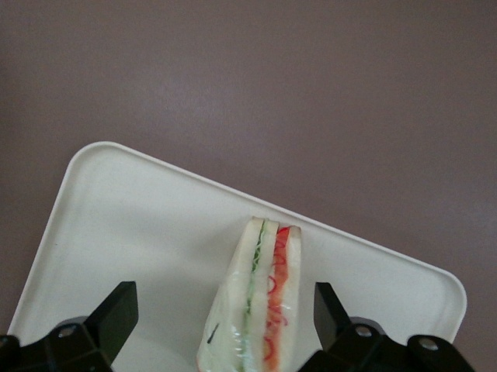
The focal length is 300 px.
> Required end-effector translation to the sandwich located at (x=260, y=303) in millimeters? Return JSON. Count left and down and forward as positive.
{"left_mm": -19, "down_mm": 29, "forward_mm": 32}
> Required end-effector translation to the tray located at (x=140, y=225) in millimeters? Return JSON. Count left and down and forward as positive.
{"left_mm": 85, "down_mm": -4, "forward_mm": 106}
